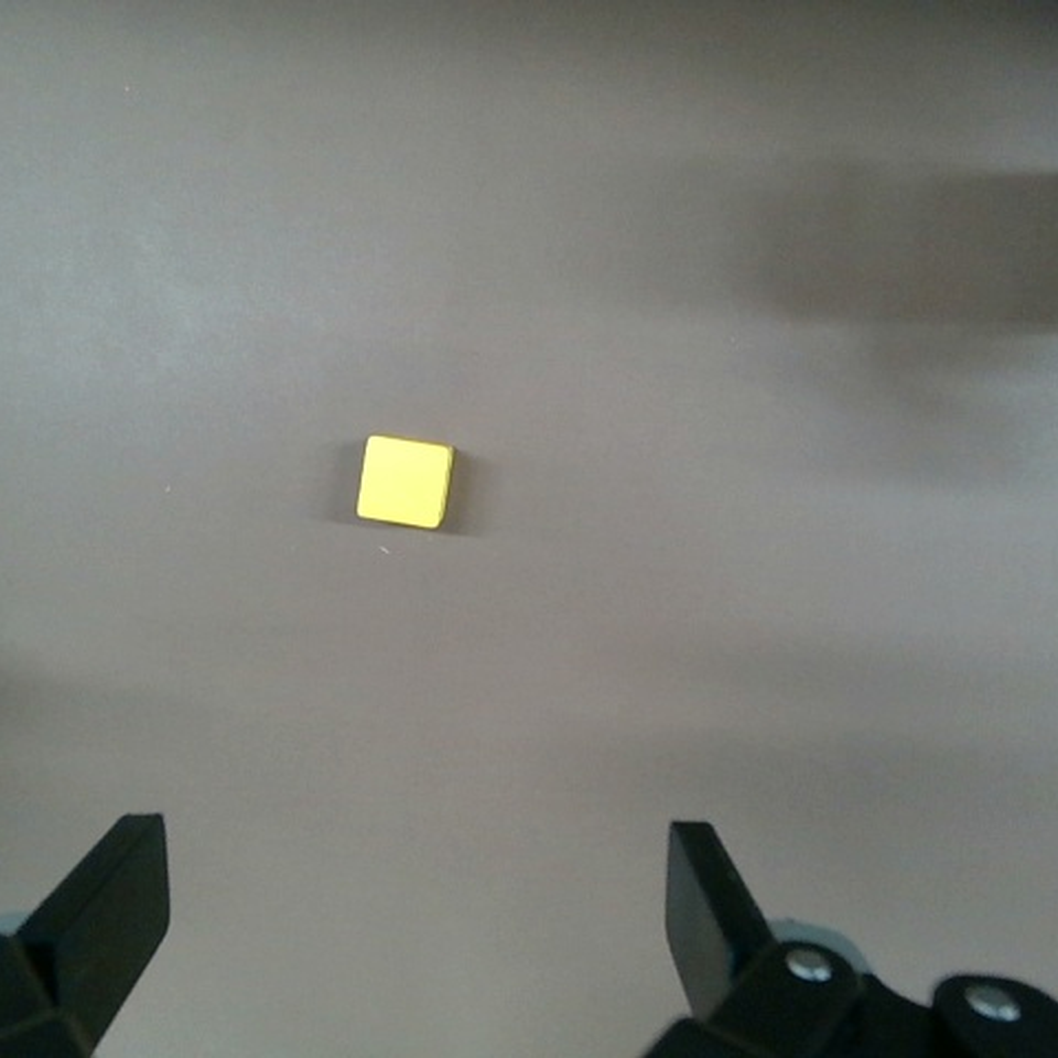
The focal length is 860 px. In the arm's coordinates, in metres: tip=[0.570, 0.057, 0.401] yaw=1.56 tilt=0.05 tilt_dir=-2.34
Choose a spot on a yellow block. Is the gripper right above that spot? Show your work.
Yellow block: pixel (404, 483)
Spot straight below the gripper: (480, 570)
Gap right in the picture: about -0.044 m
Gap up in the picture: about 0.060 m
Picture right, in the arm's axes = (cos(yaw), sin(yaw)) = (cos(1.56), sin(1.56)) = (0.011, 1.000)
Picture up, in the arm's axes = (-sin(yaw), cos(yaw)) = (-1.000, 0.011)
Move = gap right * picture right + gap up * picture up = -0.044 * (0.011, 1.000) + 0.060 * (-1.000, 0.011) = (-0.060, -0.043) m
Goal = tip + move = (0.570, 0.057) + (-0.060, -0.043) = (0.510, 0.014) m
Distance to move = sqrt((-0.060)^2 + (-0.043)^2) = 0.074 m
Lined up (within 0.02 m)? 0.074 >= 0.02, so no
